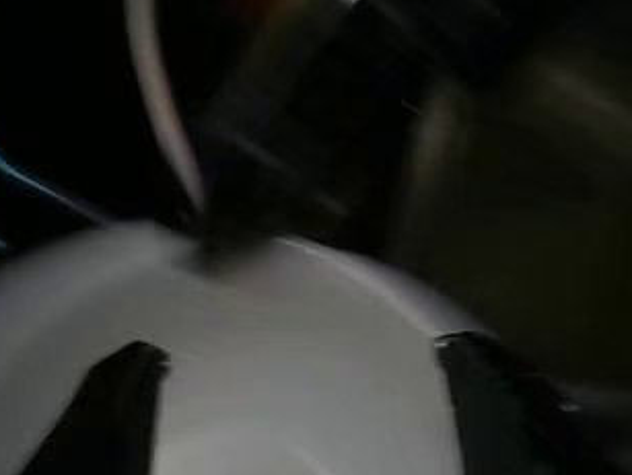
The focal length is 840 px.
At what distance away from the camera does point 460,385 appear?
0.103 metres

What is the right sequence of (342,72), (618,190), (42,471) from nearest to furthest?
1. (42,471)
2. (342,72)
3. (618,190)

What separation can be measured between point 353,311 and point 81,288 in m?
0.063

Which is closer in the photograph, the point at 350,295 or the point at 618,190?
the point at 350,295

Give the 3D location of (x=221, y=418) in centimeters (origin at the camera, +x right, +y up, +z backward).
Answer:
(-2.3, -4.4, -20.3)

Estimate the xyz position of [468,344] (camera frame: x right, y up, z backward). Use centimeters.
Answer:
(1.8, -1.3, -10.5)

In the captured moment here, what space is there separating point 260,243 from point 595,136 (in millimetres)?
430

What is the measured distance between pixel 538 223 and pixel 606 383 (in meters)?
0.106

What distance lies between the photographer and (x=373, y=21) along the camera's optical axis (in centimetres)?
16.5

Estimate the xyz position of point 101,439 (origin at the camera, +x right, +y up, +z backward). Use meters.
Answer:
(-0.022, -0.021, -0.085)

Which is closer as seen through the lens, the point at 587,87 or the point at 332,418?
the point at 332,418

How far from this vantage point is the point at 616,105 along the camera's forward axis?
1.894 feet

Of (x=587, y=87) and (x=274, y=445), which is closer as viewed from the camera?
(x=274, y=445)

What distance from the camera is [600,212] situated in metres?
0.567

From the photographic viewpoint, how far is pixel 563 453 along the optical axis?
84 millimetres

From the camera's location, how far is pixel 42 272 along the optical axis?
0.192 m

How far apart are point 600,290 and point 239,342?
39.8 cm

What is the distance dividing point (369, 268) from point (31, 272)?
0.260ft

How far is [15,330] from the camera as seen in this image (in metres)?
0.188

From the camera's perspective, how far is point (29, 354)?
0.617 feet

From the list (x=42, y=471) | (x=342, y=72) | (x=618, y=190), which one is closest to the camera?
(x=42, y=471)

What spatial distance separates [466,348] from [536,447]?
0.072ft

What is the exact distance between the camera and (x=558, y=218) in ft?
1.825
